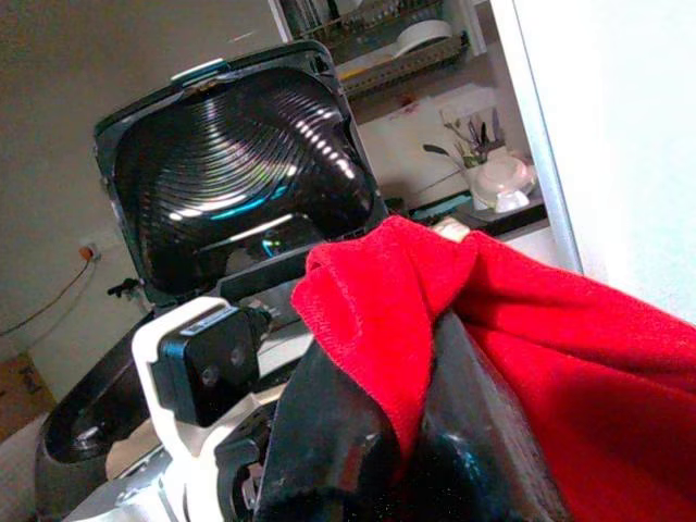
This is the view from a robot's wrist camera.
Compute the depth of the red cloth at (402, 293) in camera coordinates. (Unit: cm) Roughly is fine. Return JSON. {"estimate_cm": 7}
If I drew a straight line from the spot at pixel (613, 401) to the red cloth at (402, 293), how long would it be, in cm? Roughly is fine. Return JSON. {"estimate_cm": 5}
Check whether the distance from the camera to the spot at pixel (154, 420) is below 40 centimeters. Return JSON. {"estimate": true}
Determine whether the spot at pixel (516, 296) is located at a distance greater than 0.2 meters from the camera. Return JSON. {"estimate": false}
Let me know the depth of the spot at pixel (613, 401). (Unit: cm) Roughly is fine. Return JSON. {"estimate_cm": 8}
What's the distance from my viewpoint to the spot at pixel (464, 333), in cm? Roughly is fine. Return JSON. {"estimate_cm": 7}
